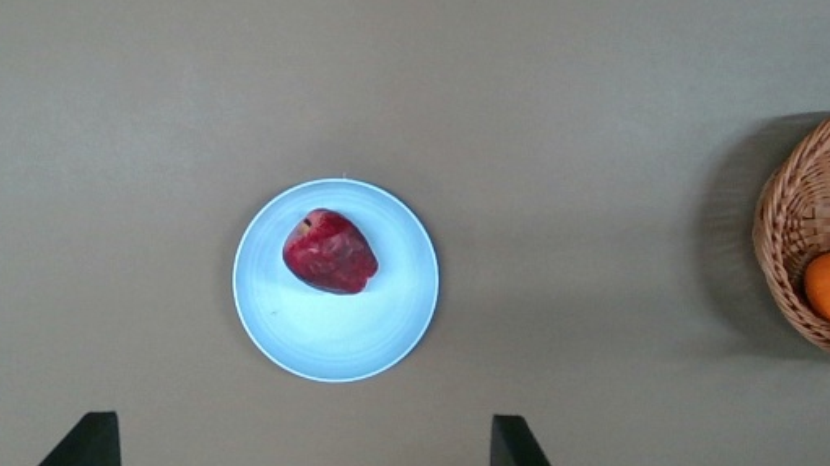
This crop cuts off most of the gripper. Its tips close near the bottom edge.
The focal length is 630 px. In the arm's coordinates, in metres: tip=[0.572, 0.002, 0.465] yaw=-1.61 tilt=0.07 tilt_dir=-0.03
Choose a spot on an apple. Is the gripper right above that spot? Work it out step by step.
Apple: at (327, 252)
Spot straight below the gripper: (334, 274)
Offset right in the image ≈ -0.007 m
Offset up in the image ≈ 0.021 m
Image right, in the arm's axes = (cos(yaw), sin(yaw)) = (cos(-1.61), sin(-1.61)) = (-0.039, -0.999)
Image up, in the arm's axes = (-sin(yaw), cos(yaw)) = (0.999, -0.039)
Move = offset right × image right + offset up × image up = -0.007 × (-0.039, -0.999) + 0.021 × (0.999, -0.039) = (0.021, 0.006) m
Goal = tip + move = (0.572, 0.002) + (0.021, 0.006) = (0.593, 0.008) m
Distance to move = √(0.021² + 0.006²) = 0.022 m
Lined up (within 0.02 m)? 0.022 ≥ 0.02, so no
